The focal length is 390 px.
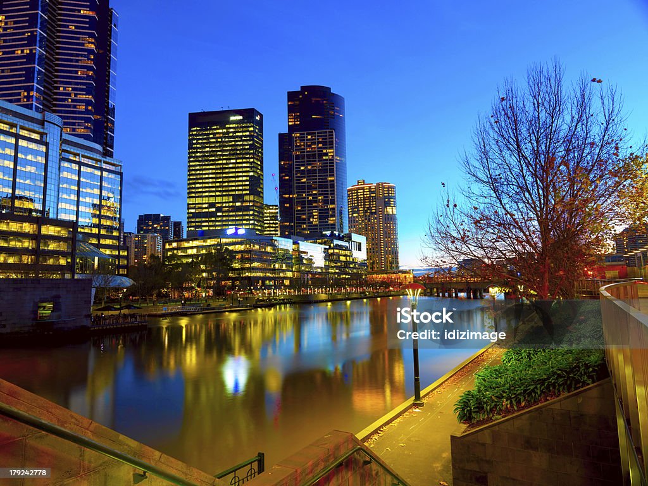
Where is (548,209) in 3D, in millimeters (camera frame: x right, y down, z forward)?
(8442, -1250, 14578)

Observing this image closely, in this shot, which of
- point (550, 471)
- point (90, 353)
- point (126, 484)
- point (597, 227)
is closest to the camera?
point (126, 484)

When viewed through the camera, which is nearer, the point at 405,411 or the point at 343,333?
the point at 405,411

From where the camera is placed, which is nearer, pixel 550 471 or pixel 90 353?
pixel 550 471

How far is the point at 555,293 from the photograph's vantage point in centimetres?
1545

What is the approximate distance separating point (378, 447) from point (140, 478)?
928 cm

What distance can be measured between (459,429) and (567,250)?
8412 millimetres

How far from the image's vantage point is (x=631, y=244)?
18297 mm

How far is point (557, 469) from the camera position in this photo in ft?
28.5

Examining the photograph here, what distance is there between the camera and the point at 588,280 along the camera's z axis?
64.9 feet

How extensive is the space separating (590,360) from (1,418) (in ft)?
36.2

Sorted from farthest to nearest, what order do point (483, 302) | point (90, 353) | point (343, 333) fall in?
point (483, 302) → point (343, 333) → point (90, 353)

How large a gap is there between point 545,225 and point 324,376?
17835mm

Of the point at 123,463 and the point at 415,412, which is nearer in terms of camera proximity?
the point at 123,463

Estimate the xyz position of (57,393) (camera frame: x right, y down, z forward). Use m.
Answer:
(-16.08, 9.08, 23.41)

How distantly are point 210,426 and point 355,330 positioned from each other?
120 feet

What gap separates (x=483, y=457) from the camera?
9.30 metres

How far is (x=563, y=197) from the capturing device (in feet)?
46.8

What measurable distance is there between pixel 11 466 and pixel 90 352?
4032cm

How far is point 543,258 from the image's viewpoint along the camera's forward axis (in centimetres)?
1491

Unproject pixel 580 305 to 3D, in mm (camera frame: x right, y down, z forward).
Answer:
(9651, 2368, 14570)

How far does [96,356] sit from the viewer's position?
1382 inches

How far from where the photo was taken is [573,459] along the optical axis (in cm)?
862
